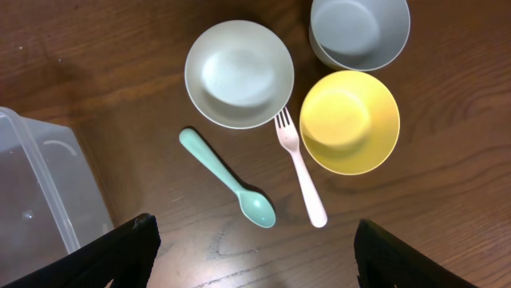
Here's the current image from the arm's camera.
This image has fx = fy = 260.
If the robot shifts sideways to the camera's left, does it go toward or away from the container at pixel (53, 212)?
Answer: toward
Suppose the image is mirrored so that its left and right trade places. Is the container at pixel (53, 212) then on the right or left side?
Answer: right
